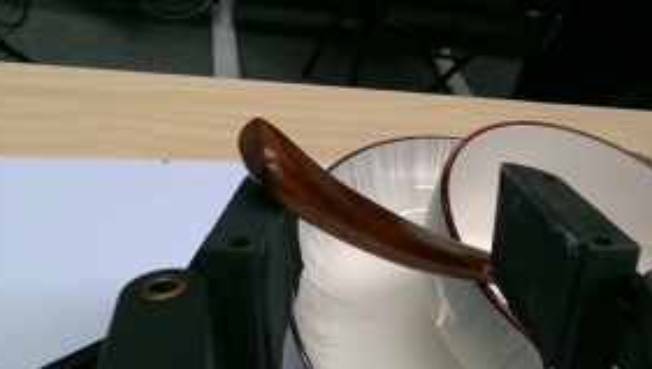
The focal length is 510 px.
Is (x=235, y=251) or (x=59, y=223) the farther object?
(x=59, y=223)

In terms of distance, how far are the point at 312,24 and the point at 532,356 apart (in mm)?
1755

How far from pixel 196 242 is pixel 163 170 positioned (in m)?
0.045

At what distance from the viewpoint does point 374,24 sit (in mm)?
1009

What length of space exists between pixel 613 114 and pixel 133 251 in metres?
0.409

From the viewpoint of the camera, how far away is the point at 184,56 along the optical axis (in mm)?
1477

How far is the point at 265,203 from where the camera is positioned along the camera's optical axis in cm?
9.0

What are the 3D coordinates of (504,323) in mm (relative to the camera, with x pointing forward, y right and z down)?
(124, 46, 36)

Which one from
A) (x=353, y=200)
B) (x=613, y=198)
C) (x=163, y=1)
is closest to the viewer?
(x=353, y=200)

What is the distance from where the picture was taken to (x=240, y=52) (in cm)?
153.4

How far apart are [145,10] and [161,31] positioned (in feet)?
0.369

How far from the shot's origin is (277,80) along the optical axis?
4.830 feet

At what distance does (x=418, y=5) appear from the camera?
1016 millimetres

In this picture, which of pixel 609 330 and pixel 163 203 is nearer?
pixel 609 330

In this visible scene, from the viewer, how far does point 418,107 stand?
0.370 m

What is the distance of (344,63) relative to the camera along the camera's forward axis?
5.271ft

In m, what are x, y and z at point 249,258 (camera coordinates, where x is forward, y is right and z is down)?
(0.075, -0.011, 0.011)

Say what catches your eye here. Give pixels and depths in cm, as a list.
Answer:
- spoon handle (351,216): 9.1 cm
- bowl (595,175): 19.3 cm
